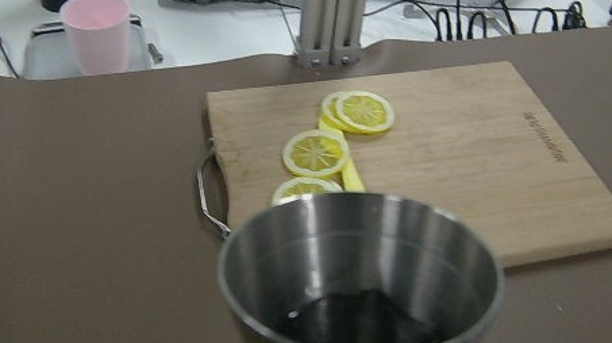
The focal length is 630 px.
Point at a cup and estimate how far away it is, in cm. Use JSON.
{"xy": [96, 18], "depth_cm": 70.1}
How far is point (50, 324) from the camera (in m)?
0.443
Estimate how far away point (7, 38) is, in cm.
86.9
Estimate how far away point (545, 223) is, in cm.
51.4
